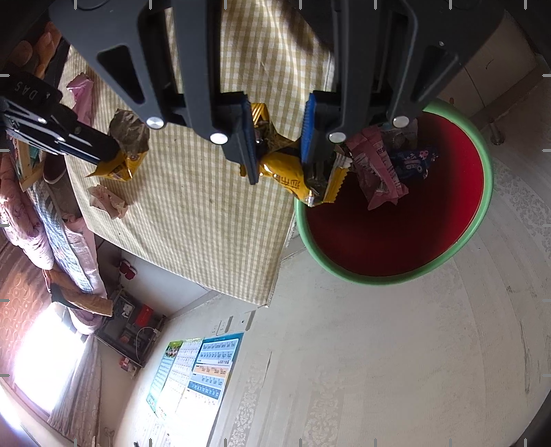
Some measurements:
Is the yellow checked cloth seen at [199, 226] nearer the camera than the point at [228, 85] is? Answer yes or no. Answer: No
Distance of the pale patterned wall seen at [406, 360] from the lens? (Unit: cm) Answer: About 25.6 cm
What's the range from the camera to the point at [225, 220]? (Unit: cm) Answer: About 29.3 cm
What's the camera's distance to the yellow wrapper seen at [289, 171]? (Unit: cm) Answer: About 10.1 cm
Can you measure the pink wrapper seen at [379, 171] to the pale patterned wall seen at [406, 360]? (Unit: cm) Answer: About 31.2 cm
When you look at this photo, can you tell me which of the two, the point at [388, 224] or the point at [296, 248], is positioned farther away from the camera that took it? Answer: The point at [296, 248]
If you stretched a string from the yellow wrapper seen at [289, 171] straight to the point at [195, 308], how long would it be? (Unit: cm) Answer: About 157.5 cm
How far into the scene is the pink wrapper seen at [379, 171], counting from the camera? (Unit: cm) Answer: About 27.1 cm
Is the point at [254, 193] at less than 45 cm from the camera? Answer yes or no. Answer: Yes
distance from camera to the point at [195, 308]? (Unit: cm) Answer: About 142.1 cm
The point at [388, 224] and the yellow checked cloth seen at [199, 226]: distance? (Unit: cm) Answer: About 30.2 cm
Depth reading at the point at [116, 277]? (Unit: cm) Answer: About 158.1 cm
